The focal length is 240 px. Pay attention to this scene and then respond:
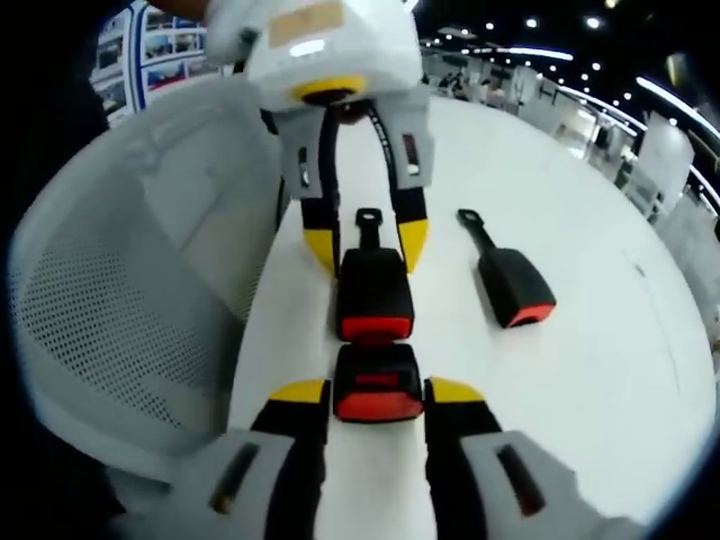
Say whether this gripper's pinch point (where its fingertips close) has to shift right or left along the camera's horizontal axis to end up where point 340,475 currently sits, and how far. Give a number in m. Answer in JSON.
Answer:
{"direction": "left", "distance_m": 0.020}

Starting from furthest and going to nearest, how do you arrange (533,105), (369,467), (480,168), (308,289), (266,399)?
(533,105)
(480,168)
(308,289)
(266,399)
(369,467)

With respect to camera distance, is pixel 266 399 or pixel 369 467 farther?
pixel 266 399

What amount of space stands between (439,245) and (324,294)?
0.123 meters

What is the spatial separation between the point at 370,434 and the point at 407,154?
0.175 metres

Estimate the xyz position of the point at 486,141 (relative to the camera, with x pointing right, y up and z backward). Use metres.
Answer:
(0.326, 0.366, -0.518)

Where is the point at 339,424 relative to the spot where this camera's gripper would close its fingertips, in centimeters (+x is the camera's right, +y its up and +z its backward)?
(-2.2, -3.2, -0.1)

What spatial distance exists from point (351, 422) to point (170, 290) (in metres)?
0.156

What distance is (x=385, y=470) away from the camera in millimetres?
107

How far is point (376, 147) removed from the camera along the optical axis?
40.6 centimetres

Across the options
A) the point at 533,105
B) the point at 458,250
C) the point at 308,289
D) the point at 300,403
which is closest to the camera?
the point at 300,403

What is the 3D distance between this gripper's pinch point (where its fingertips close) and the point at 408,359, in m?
0.024

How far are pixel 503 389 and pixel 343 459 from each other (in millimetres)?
119

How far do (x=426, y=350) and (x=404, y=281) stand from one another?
2.06 inches

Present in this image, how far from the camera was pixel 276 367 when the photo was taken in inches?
5.89

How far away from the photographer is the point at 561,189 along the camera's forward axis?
1.224 feet

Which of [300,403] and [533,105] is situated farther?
[533,105]

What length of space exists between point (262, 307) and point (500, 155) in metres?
0.569

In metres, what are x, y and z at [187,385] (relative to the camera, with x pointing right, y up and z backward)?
(-0.127, -0.078, -0.118)

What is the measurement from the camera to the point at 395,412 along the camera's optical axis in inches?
4.43

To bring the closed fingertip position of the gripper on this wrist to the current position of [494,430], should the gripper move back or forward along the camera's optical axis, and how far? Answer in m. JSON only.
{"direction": "back", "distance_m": 0.067}

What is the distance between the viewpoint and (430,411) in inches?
3.37

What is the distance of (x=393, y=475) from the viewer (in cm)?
10.4

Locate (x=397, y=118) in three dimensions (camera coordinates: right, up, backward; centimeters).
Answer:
(1.8, 9.1, -11.7)

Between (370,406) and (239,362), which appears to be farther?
(239,362)

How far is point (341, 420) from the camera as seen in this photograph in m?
0.124

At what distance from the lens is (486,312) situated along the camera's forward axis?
180 mm
